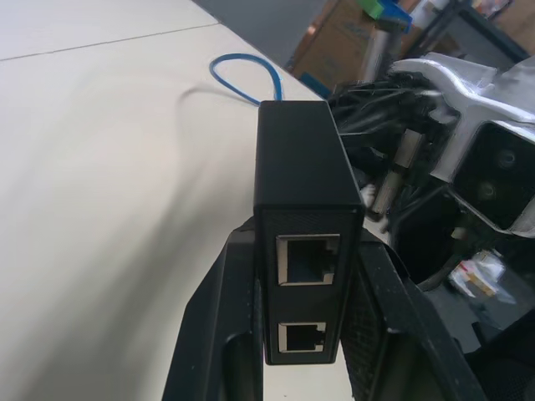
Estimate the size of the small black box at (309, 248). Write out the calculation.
Physical size ~ 7.3 cm
Edges: (309, 101), (309, 362)
Size in pixels = 362 - 101 = 261 px
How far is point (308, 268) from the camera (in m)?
0.071
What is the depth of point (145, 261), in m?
0.196
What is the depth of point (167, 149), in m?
0.276
